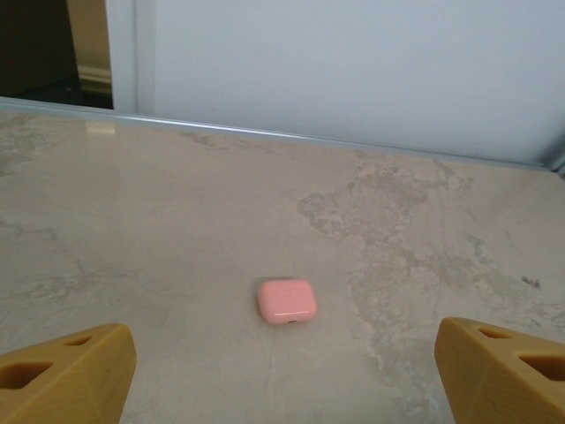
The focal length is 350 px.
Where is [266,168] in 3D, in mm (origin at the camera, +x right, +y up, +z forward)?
(-19, 61, 510)

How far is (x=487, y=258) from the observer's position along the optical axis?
50.8cm

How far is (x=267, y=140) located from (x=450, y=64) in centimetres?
37.3

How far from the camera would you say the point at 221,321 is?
337mm

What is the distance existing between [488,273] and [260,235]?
1.091 feet

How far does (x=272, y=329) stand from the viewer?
346 mm

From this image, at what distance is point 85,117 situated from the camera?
1.571 ft

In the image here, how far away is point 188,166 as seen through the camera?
1.537 ft

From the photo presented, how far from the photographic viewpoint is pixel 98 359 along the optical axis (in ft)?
0.25

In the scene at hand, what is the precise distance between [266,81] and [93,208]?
35.8 centimetres

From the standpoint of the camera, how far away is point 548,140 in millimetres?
825

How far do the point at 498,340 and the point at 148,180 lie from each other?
422 millimetres

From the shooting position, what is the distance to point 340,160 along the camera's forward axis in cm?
57.4

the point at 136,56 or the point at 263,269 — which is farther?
the point at 136,56

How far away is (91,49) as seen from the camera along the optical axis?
0.51 m

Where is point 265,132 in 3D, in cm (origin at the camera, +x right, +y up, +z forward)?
(-2.3, 12.7, 57.0)

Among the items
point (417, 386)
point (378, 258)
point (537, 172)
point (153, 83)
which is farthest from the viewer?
point (537, 172)

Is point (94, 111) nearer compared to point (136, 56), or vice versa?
point (94, 111)

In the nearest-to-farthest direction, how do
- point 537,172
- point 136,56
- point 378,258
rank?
point 378,258 < point 136,56 < point 537,172

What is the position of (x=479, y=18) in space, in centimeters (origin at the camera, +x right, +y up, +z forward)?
(33.5, 31.8, 56.7)

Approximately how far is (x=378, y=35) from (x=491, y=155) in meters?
0.47

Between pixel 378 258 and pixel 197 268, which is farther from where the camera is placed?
pixel 378 258

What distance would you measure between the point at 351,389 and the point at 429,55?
1.838ft
